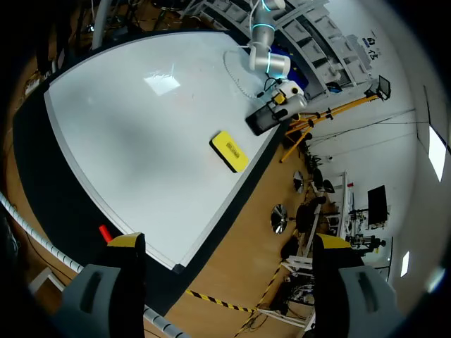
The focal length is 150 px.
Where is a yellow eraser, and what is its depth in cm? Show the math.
Pixel: (223, 144)
Edges: (216, 136), (244, 168)
Size in the image = sqrt((244 - 216)^2 + (168 - 136)^2) = 43 px
True size ≈ 10.9 cm
Depth = focal length * true size / size in the image = 150 * 10.9 / 43 = 38.0 cm
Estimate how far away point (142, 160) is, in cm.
25.9
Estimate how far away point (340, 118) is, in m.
1.872
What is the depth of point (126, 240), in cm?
6.9
